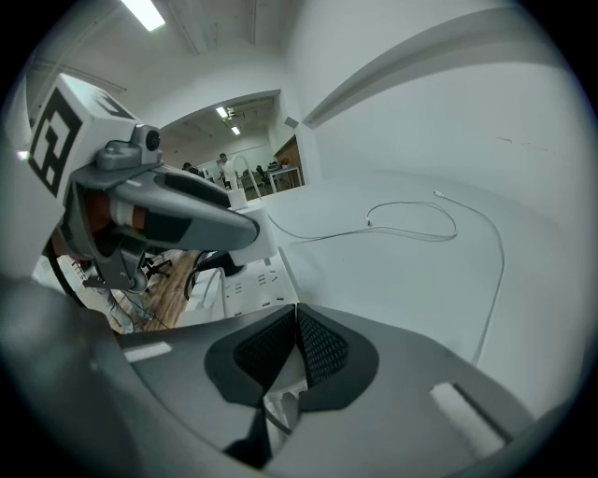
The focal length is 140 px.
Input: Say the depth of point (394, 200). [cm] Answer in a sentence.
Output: Along the camera's viewing axis, point (394, 200) is 34.8 centimeters out.
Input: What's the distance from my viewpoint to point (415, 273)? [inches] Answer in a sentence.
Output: The estimated depth of point (415, 273) from the camera is 5.6 inches.
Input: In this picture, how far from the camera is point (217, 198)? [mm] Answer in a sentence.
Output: From the lens, point (217, 198) is about 124 millimeters away.
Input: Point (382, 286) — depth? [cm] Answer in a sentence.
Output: The range from the camera to point (382, 286) is 14.1 centimeters.
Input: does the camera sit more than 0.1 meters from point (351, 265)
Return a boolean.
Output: true
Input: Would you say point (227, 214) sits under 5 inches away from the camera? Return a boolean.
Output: true
